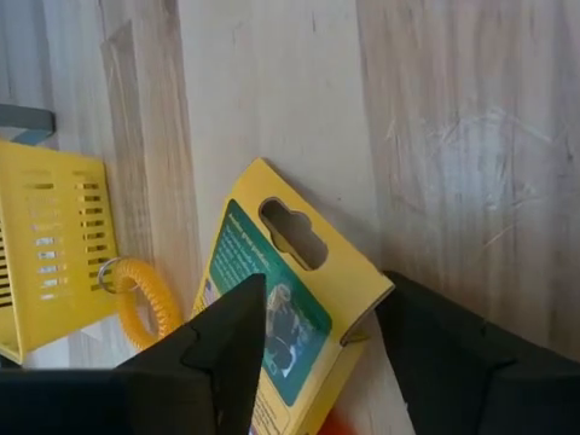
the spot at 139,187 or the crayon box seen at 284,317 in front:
the crayon box seen at 284,317
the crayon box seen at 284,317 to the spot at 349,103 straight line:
2 inches
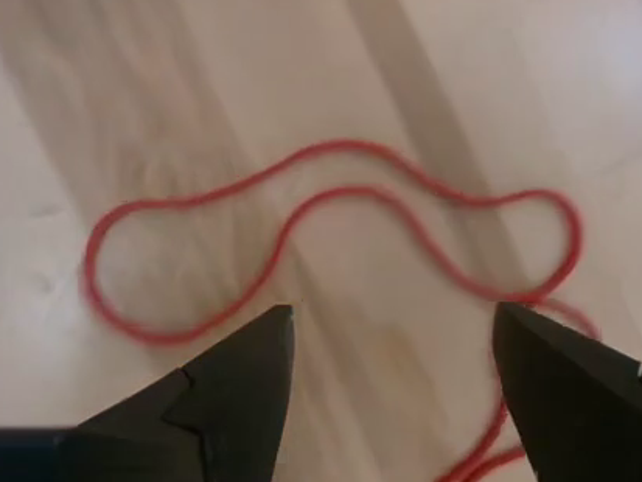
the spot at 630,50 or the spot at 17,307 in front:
the spot at 17,307
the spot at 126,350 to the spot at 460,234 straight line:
4 inches
